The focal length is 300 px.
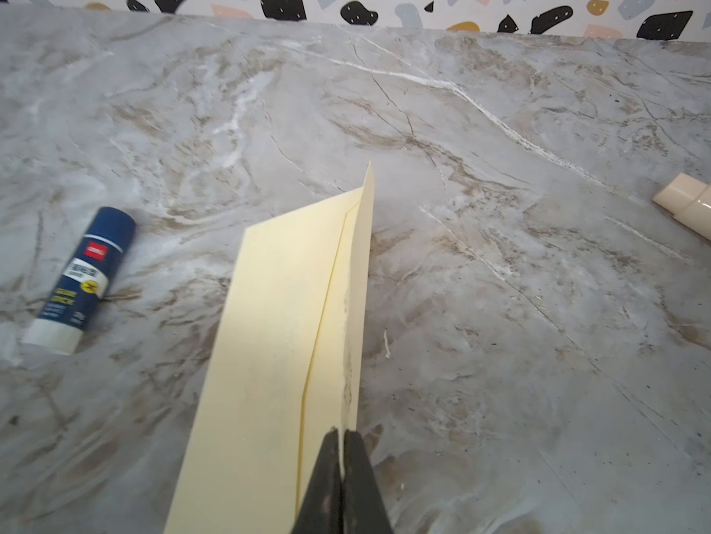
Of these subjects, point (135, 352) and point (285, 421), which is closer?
point (285, 421)

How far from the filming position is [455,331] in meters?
0.210

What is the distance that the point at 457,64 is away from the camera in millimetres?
368

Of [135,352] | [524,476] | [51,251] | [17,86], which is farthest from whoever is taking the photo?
[17,86]

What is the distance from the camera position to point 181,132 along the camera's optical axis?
29.4 cm

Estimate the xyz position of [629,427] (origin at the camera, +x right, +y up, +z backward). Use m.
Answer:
(0.169, -0.093, -0.186)

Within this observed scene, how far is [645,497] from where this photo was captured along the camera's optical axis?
0.553 ft

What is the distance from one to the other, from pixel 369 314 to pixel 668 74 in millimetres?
461

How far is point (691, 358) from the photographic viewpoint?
210mm

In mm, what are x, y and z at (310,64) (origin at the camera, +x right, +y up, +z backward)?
(-53, 219, -358)

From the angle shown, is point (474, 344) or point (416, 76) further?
point (416, 76)

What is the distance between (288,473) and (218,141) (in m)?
0.272

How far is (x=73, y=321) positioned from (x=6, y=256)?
0.347 ft

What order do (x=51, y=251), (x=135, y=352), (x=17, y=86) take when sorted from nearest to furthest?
(x=135, y=352)
(x=51, y=251)
(x=17, y=86)

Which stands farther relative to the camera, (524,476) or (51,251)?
(51,251)

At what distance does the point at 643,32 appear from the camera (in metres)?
0.429

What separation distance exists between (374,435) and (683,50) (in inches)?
22.44

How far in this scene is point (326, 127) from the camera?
0.306 m

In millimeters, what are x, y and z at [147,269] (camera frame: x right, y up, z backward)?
(-157, -2, -221)

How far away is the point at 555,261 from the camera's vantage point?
0.242 meters

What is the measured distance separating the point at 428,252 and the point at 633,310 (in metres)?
0.152

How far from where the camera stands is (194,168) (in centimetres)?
27.2

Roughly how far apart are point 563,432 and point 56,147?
18.21 inches
